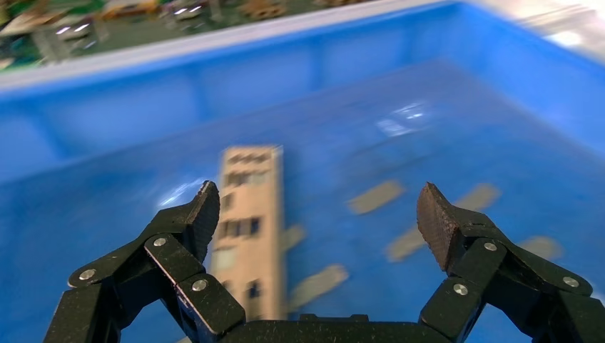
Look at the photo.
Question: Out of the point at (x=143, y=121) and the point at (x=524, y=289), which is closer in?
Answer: The point at (x=524, y=289)

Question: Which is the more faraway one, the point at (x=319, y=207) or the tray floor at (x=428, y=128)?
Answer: The tray floor at (x=428, y=128)

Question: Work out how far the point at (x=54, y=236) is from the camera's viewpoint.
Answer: 23.5 cm

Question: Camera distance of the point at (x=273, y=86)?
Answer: 32.7 cm

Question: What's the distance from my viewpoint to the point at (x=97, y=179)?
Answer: 27.4 cm

